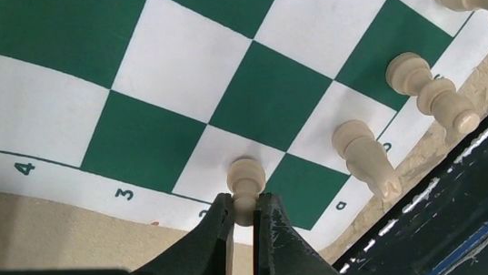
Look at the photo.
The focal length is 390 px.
How far apart are the jaw tips and the board at (122, 50)?
(A) 1.6 centimeters (B) 3.3 centimeters (C) 7.1 centimeters (D) 0.7 centimeters
(C)
